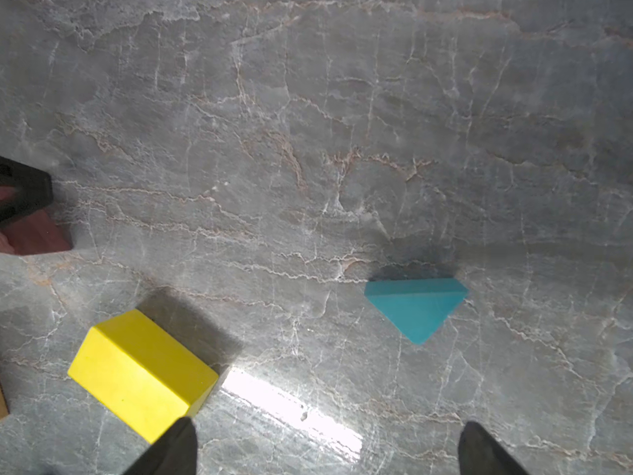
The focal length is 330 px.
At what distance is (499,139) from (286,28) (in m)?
0.11

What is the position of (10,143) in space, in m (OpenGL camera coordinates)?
(-0.175, 0.049, -0.196)

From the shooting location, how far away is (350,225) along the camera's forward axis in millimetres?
165

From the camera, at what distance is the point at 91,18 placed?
0.18 m

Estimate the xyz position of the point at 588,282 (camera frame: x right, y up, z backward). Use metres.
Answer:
(0.123, -0.019, -0.149)

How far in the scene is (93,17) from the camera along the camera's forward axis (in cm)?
18.3

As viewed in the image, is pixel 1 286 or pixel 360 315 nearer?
pixel 360 315

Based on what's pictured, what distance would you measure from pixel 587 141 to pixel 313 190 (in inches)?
4.84

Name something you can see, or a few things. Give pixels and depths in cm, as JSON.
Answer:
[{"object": "teal wedge", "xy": [416, 303], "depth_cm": 13.2}]

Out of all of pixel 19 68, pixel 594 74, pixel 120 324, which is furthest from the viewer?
pixel 19 68

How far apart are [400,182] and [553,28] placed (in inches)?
3.43

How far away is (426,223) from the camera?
0.522 ft

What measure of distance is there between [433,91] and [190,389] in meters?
0.17

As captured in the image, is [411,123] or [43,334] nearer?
[411,123]

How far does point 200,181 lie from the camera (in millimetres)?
177

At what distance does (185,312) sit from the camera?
0.598ft

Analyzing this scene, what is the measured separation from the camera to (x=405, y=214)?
6.32 inches

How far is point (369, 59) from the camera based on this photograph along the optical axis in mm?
160
